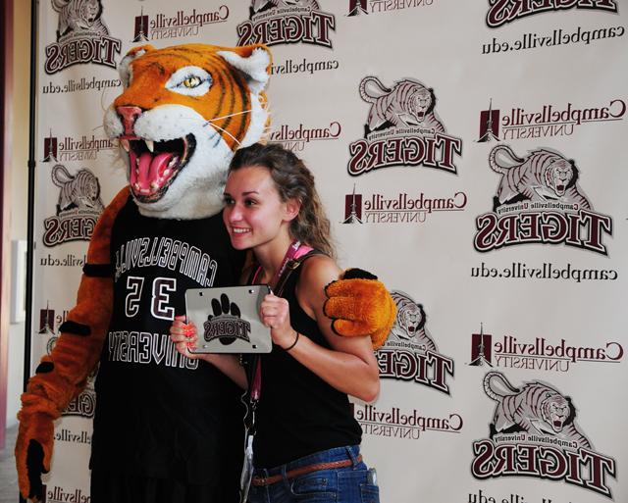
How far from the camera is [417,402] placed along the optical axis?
6.64 ft

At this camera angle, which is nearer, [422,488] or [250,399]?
[250,399]

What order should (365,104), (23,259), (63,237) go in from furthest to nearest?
(23,259)
(63,237)
(365,104)

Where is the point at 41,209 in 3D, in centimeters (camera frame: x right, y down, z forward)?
(-105, -16, 251)

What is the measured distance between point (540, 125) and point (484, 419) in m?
0.89

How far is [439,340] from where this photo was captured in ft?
6.55

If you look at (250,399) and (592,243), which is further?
(592,243)

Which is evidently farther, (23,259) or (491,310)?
(23,259)

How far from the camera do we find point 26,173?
452 centimetres

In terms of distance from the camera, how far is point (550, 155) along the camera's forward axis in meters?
1.89

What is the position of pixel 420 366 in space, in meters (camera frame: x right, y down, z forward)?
(0.33, 0.36, 2.02)

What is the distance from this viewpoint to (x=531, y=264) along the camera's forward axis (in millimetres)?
1902

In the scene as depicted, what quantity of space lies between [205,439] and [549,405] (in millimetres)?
983

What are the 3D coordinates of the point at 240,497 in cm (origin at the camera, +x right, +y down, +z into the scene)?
(-17, 58, 154)

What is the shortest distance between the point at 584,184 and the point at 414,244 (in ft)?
1.70

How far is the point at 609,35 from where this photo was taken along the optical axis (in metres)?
1.83

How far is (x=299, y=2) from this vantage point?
216 cm

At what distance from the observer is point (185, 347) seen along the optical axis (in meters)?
1.50

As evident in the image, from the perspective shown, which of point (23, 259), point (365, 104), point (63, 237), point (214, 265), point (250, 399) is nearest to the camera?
point (250, 399)

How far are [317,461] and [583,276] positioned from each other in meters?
0.97

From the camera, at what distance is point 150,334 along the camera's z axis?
5.53 feet

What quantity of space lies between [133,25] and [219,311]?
1406mm

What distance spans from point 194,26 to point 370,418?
1476mm
